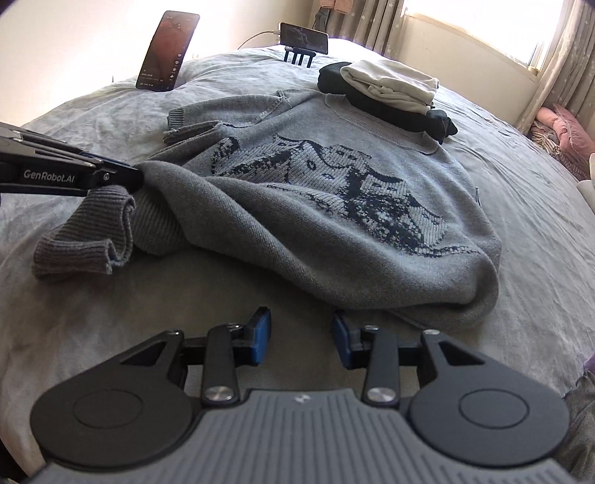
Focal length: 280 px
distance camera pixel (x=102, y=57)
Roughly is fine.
0.70 m
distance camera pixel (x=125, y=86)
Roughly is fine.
0.37 m
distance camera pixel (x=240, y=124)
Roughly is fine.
0.31 m
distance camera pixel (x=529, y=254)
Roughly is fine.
0.28 m
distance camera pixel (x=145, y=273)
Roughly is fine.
0.16 m
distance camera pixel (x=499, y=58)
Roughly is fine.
1.45 m
